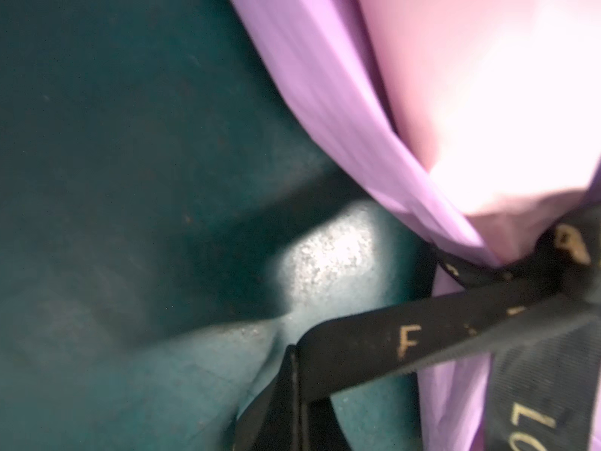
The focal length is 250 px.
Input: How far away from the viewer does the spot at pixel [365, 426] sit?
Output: roughly 5.8 inches
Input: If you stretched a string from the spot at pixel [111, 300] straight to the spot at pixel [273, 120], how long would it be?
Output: roughly 3.4 inches
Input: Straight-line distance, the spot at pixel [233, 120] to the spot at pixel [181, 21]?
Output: roughly 1.2 inches
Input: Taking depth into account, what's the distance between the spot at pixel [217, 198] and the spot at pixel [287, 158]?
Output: roughly 1.2 inches
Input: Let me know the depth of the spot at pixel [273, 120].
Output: roughly 3.5 inches
